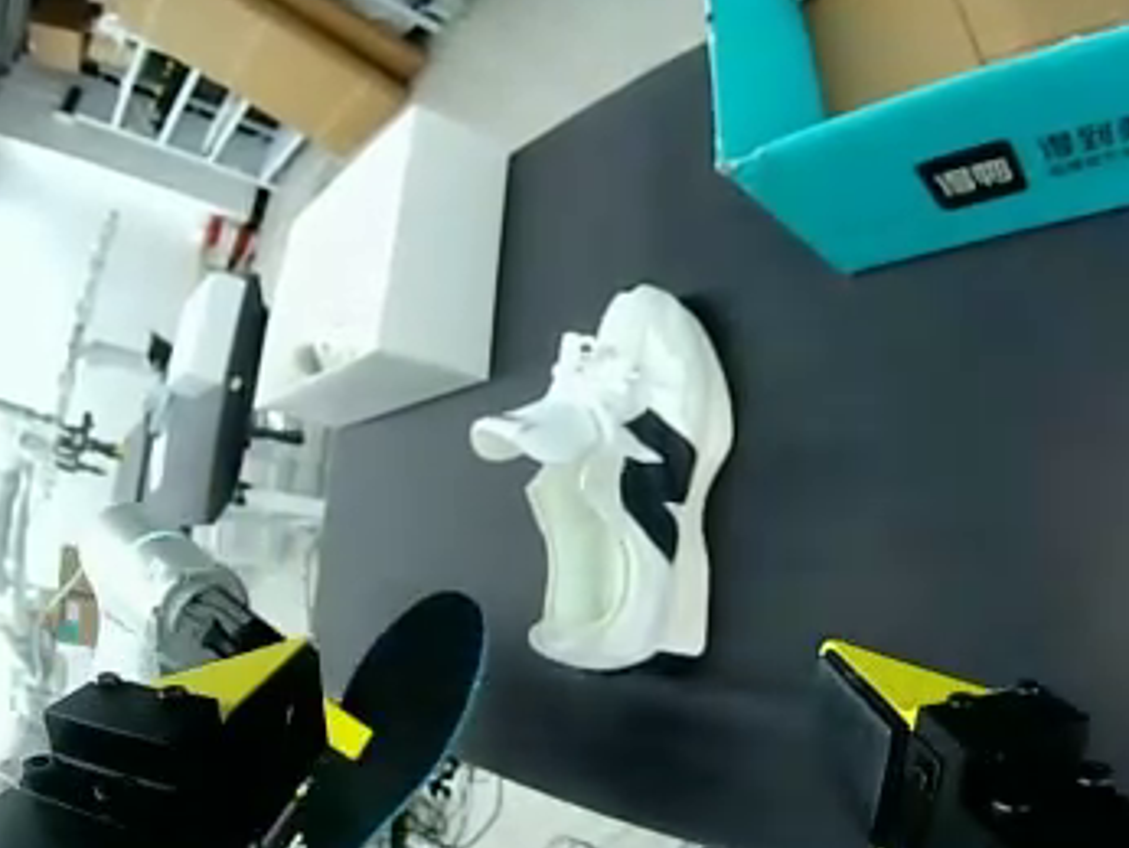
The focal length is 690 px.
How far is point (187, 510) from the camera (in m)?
1.774
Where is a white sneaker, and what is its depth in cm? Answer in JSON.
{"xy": [628, 438], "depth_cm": 47.0}
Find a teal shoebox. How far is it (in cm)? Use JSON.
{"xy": [898, 132], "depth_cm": 29.5}
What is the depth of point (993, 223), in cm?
35.7
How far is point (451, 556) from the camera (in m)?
0.726
